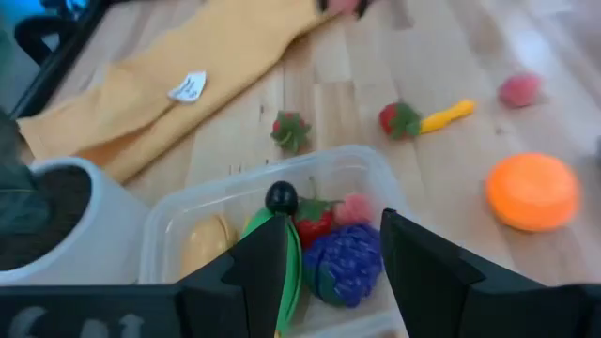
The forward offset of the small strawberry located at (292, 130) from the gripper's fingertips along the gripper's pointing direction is 17.9 centimeters.
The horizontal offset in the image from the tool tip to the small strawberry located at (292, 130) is 2.1 centimeters left.
